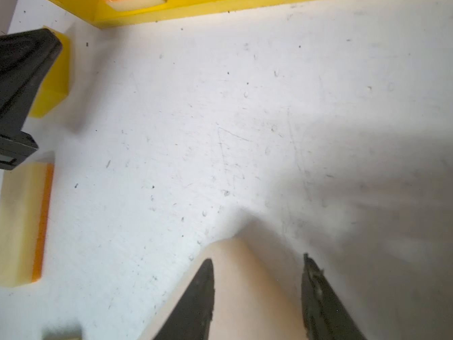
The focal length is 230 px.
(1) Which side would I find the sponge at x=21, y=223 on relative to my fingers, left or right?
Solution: Left.
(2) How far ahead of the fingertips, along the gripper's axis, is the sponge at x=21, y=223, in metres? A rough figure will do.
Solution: About 0.11 m along the axis.
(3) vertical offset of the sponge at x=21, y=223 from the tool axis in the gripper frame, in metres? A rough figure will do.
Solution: Shift 0.09 m down.
